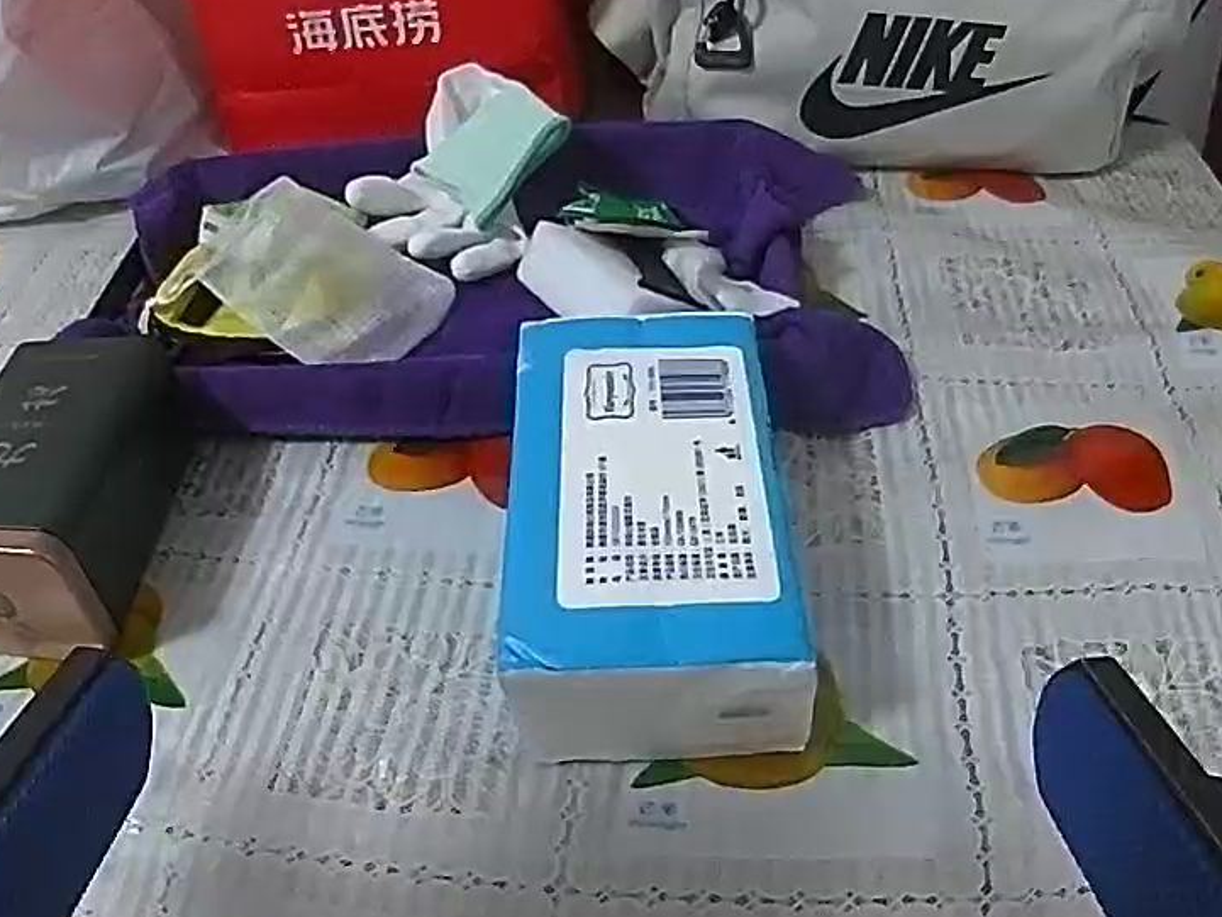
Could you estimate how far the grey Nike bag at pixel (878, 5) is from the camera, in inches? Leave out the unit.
20.8
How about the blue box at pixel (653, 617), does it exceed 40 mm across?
Yep.
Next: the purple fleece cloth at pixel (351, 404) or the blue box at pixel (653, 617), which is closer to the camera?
blue box
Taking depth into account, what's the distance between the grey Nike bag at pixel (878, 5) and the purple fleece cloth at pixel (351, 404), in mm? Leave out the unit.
347
